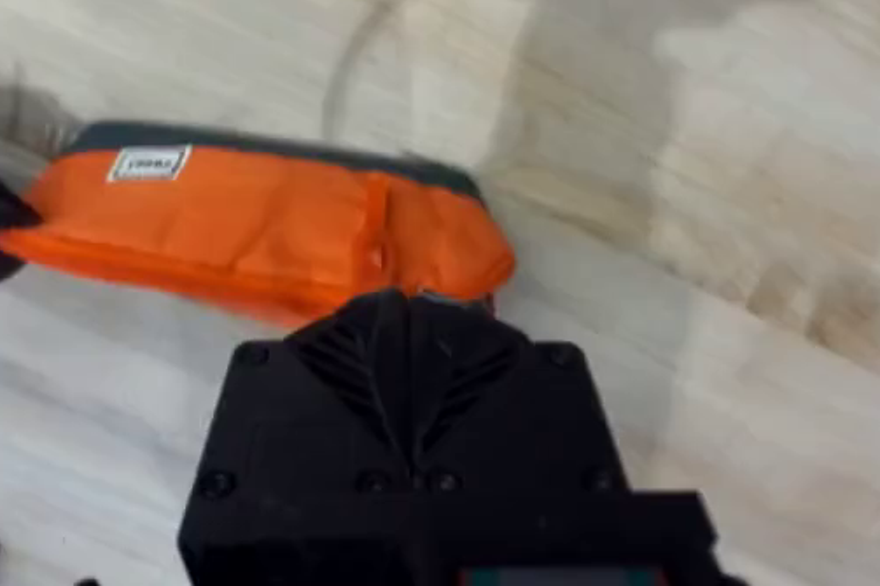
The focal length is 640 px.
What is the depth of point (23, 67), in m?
0.33
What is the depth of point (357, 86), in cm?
31.7
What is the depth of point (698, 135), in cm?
30.7
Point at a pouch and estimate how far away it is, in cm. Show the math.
Position in the image: (247, 221)
Edge pixels: (28, 195), (512, 266)
Size in the image = sqrt((512 - 28)**2 + (266 - 195)**2) = 489 px
Actual size ~ 22.1 cm
Distance from the camera = focal length * actual size / size in the image = 640 * 22.1 / 489 = 28.9 cm
